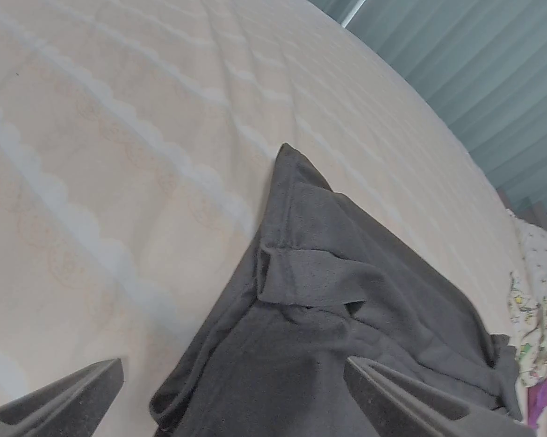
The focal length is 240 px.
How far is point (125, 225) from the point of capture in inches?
4.48

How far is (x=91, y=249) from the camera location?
98mm

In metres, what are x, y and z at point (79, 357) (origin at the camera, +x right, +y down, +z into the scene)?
(-0.081, 0.059, 0.072)

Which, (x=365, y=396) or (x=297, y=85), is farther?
(x=297, y=85)

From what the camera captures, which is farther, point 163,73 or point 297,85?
point 297,85

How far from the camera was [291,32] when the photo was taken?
462 millimetres

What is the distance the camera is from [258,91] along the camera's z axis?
0.249 metres

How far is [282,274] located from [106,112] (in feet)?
0.533

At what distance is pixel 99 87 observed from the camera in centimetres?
14.8

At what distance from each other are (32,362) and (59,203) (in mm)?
81

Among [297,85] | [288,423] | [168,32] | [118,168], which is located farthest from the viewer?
[297,85]

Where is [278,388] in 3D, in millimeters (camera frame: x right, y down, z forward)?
(5, 84, 104)

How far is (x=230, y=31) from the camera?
1.002 feet

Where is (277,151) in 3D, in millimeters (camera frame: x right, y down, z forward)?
(4, -58, 211)

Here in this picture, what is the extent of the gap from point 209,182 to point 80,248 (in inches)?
3.51

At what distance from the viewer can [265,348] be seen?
11.3 cm

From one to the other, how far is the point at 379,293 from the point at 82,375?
0.173 metres

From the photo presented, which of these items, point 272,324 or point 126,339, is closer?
point 126,339

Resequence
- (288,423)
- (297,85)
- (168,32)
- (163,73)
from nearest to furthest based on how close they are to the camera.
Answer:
(288,423), (163,73), (168,32), (297,85)

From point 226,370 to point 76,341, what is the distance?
0.070m

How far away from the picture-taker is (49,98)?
12.0 cm

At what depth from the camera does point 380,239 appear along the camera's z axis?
216mm

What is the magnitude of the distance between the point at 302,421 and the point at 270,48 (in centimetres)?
43.4
